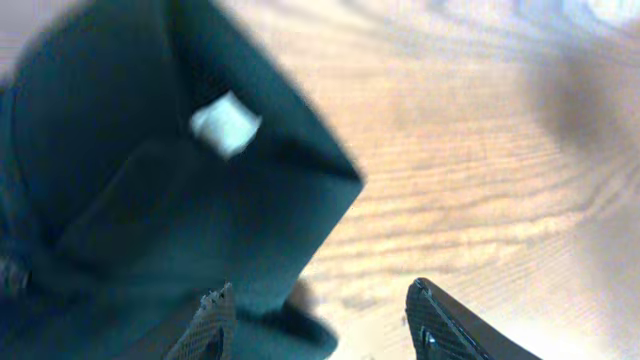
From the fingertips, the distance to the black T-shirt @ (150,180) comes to 127 millimeters.
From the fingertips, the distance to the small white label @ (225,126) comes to 139 millimeters.
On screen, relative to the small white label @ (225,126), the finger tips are lower.
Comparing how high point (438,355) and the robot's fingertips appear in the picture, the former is lower.
